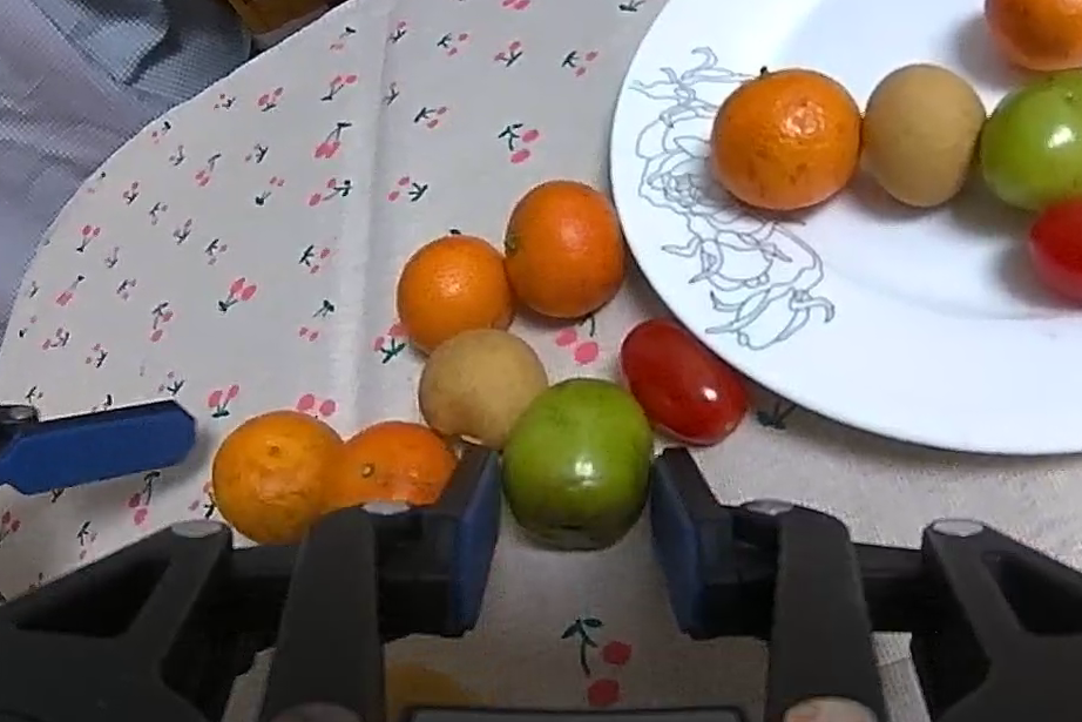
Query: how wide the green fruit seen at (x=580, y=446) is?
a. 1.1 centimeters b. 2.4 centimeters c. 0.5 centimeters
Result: b
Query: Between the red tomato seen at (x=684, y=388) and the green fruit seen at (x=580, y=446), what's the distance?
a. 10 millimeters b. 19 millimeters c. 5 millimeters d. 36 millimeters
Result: d
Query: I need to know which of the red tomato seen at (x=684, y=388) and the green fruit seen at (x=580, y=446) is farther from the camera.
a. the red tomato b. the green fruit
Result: a
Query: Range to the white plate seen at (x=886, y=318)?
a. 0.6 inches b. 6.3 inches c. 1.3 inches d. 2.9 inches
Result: b
